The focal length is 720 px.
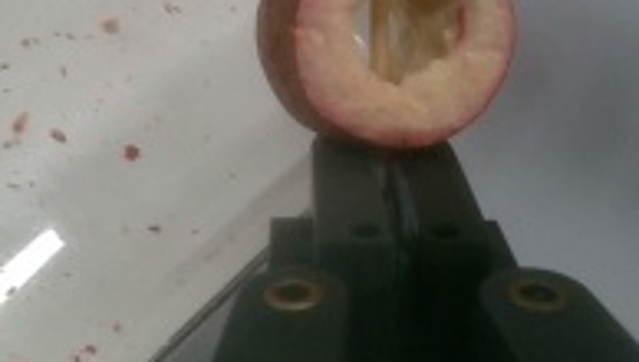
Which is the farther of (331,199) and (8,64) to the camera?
(8,64)

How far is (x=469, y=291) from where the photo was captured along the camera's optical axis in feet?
0.257

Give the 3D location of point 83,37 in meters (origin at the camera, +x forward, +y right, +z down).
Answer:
(0.154, -0.052, -0.031)

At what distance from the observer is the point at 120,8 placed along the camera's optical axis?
6.40 inches

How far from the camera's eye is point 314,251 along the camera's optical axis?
8.1 cm

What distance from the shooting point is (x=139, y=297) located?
131mm

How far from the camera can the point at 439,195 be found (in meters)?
0.087

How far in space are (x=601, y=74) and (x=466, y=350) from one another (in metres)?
0.192

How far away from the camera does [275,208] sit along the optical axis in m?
0.153

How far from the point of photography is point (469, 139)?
197mm

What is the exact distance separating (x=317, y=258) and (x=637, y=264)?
151mm

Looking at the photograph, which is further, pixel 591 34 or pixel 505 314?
pixel 591 34

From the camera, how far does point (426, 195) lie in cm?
8.6

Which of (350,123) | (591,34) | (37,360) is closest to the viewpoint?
(350,123)

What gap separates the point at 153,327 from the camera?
0.129m

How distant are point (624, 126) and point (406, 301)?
0.179 meters

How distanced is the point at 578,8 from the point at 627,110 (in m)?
0.046

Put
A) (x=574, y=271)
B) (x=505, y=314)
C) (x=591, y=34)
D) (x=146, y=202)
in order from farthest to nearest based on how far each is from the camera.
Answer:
(x=591, y=34) > (x=574, y=271) > (x=146, y=202) > (x=505, y=314)

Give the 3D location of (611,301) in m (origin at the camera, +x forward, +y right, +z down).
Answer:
(0.187, 0.075, 0.031)

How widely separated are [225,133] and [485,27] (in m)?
0.082

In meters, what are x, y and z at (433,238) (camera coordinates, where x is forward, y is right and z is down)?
(0.079, 0.012, 0.006)

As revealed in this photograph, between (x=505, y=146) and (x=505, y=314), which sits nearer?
(x=505, y=314)
